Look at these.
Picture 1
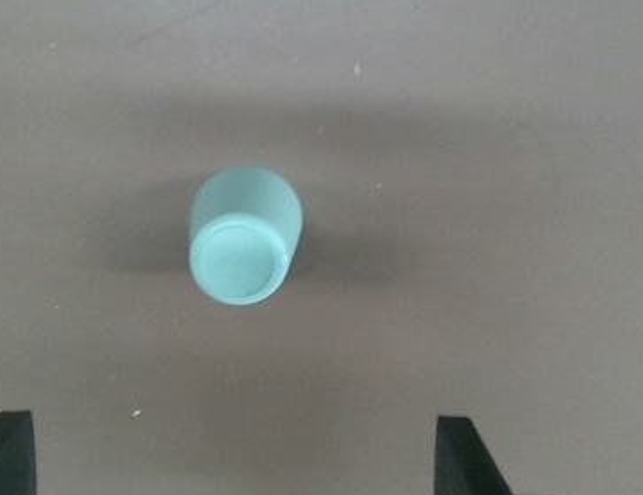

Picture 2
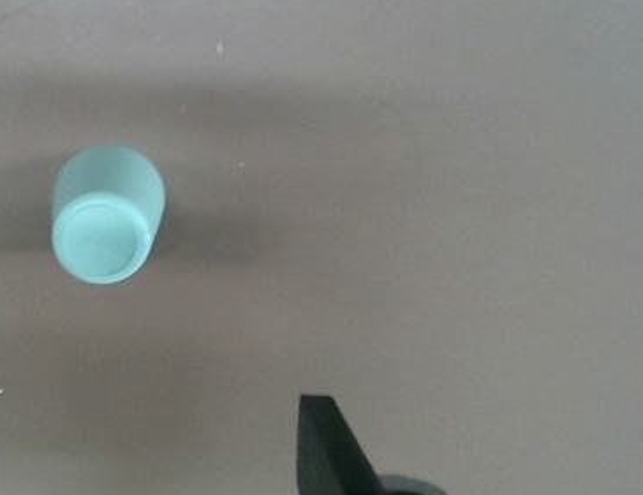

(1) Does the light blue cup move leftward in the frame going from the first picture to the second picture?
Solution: yes
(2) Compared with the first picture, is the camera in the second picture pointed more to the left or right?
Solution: right
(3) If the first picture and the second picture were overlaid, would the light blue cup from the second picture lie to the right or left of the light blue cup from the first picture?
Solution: left
